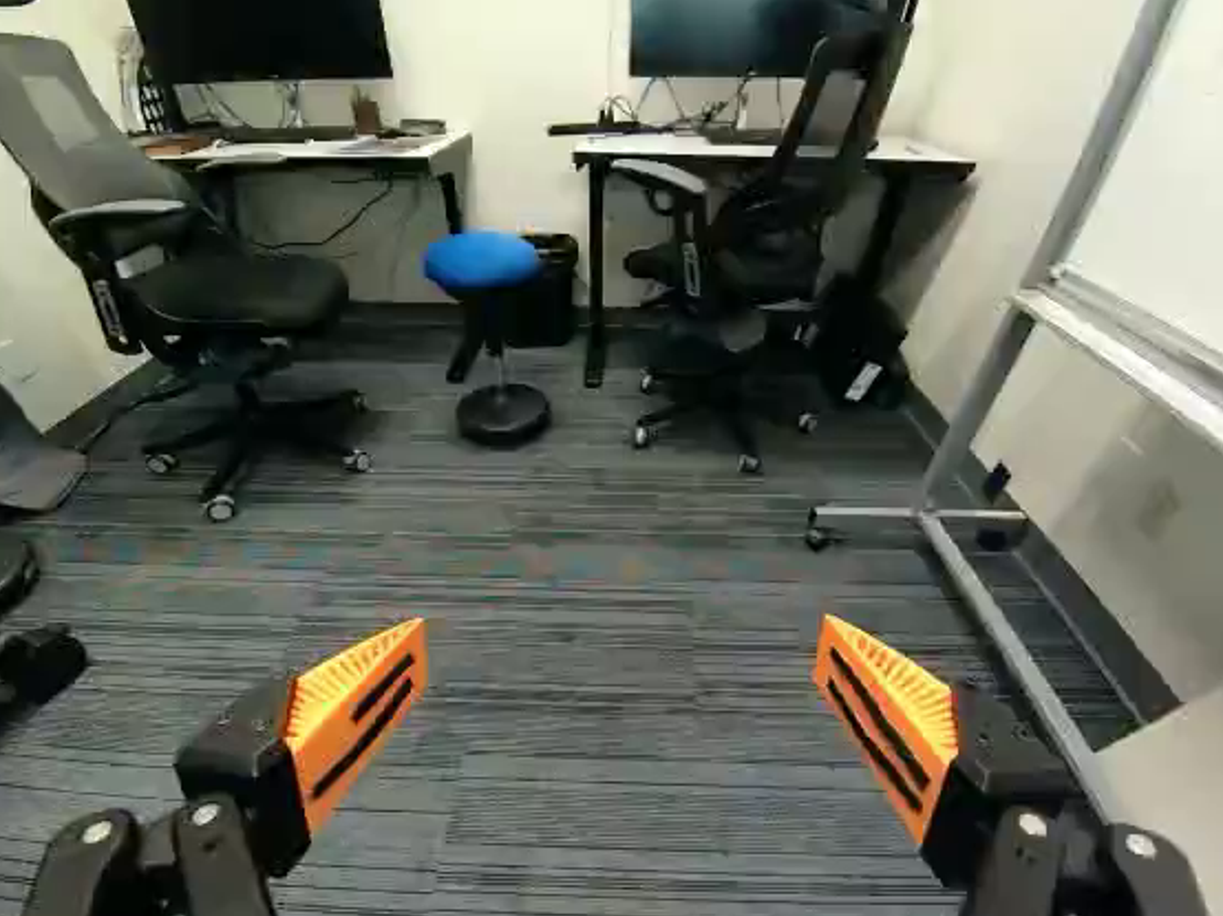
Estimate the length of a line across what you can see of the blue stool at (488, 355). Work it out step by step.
Real size ≈ 61.2 cm
Opposite edges: (479, 232), (495, 445)
Size in pixels = √((495 - 479)² + (445 - 232)²) = 214 px
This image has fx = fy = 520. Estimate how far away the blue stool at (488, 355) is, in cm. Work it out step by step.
Distance = focal length · real size / size in pixels = 520 · 61.2 / 214 = 148.7 cm
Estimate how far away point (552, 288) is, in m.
2.205
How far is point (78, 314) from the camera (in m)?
1.768
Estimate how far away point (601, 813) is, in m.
0.905
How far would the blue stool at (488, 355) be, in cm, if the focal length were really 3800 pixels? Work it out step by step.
Distance = focal length · real size / size in pixels = 3800 · 61.2 / 214 = 1086.7 cm
